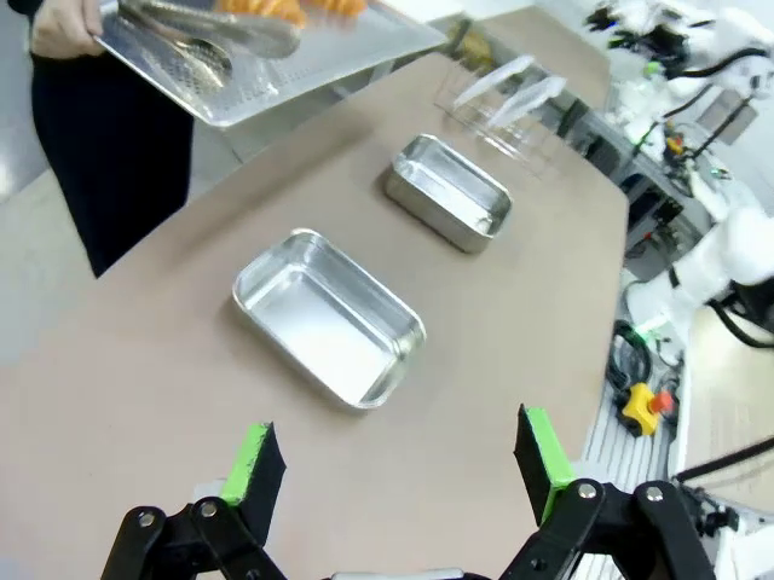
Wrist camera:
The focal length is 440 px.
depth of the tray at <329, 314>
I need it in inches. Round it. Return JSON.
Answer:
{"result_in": 19}
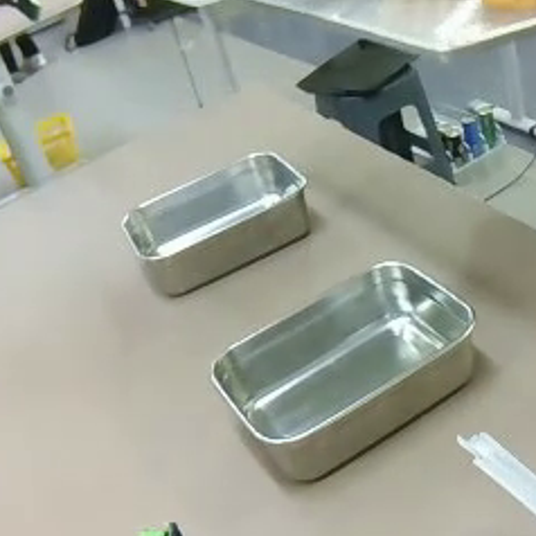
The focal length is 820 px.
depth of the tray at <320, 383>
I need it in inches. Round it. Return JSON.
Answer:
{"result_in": 26}
